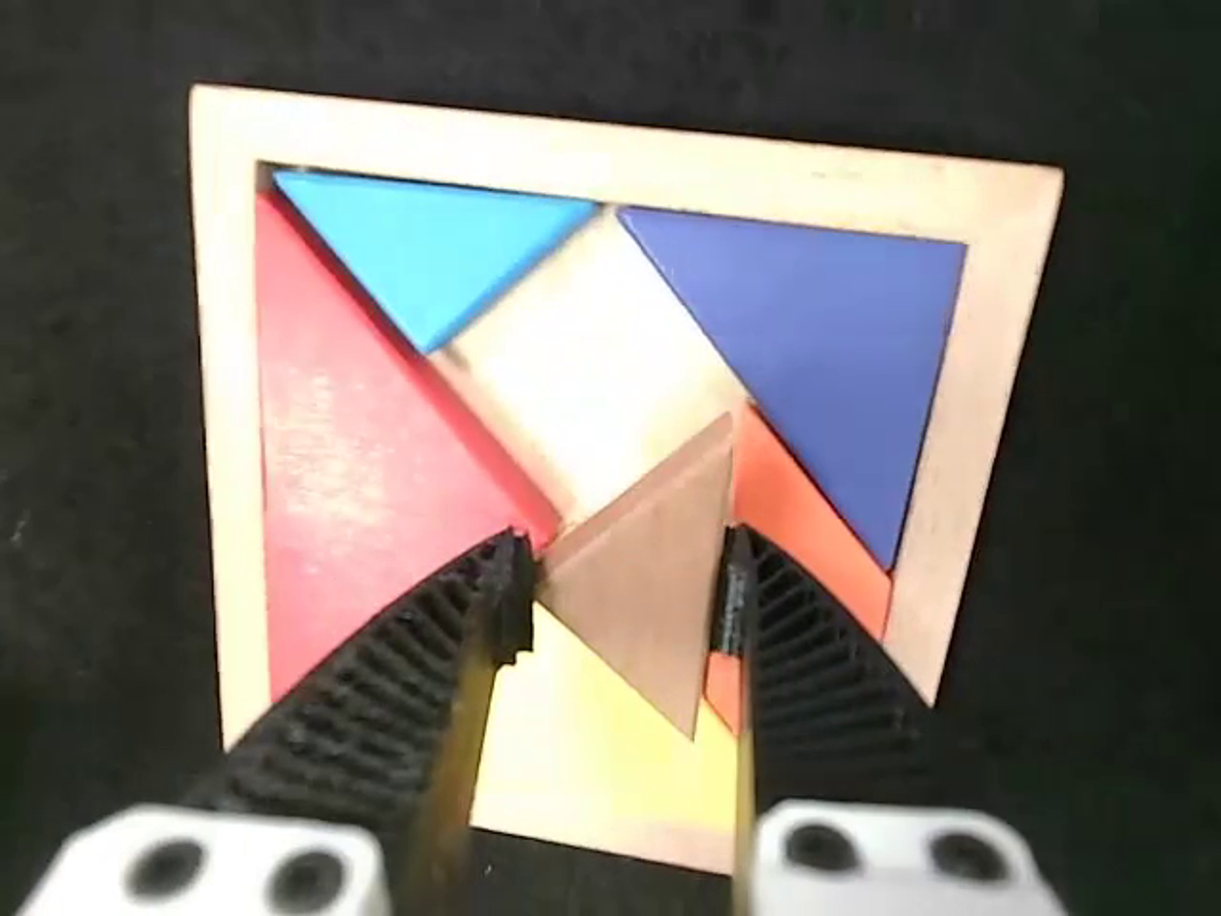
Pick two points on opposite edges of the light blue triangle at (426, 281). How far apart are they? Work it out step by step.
True size ≈ 2.5 cm
Opposite edges: (419, 349), (436, 186)
Apparent size = √((436 - 419)² + (349 - 186)²) = 164 px
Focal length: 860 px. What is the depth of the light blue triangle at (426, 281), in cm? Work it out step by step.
Distance = focal length × true size / apparent size = 860 × 2.5 / 164 = 13.1 cm
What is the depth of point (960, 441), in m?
0.131
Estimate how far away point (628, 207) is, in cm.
13.0
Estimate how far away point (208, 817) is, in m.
0.079
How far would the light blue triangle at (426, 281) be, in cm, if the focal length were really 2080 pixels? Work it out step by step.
Distance = focal length × true size / apparent size = 2080 × 2.5 / 164 = 31.7 cm
